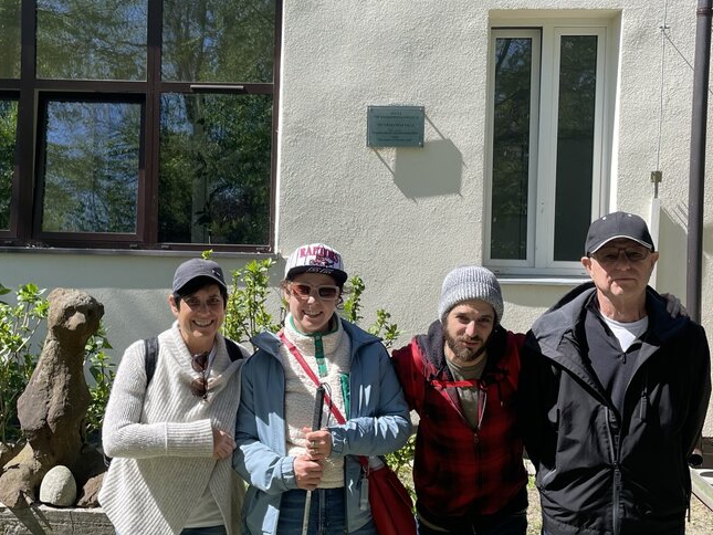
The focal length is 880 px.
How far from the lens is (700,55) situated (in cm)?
627

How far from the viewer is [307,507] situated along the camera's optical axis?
272 centimetres

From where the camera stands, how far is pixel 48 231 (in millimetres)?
6524

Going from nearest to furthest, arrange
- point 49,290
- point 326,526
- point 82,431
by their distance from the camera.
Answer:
point 326,526 → point 82,431 → point 49,290

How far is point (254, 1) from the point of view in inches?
256

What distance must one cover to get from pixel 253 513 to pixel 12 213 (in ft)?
14.6

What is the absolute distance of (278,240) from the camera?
6383 mm

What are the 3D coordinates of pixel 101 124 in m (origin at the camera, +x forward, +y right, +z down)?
(6.56, -1.94, -1.09)

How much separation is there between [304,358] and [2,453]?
2.02 meters

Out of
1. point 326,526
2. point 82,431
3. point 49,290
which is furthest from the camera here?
point 49,290

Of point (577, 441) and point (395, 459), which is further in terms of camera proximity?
point (395, 459)

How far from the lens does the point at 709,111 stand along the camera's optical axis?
642 centimetres

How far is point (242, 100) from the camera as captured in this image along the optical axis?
6.54m

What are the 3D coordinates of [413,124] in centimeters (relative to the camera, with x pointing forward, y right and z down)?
(635, 41, -102)

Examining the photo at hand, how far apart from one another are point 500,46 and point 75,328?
4.21 meters

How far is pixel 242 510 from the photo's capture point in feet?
9.74

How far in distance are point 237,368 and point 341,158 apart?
3539 mm

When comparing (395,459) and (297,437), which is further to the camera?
(395,459)

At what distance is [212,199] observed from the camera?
6550 mm

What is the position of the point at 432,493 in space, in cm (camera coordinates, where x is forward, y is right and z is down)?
(295, 25, 75)

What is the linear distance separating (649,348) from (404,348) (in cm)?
77

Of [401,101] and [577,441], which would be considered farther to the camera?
[401,101]

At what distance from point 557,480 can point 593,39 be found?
464 centimetres
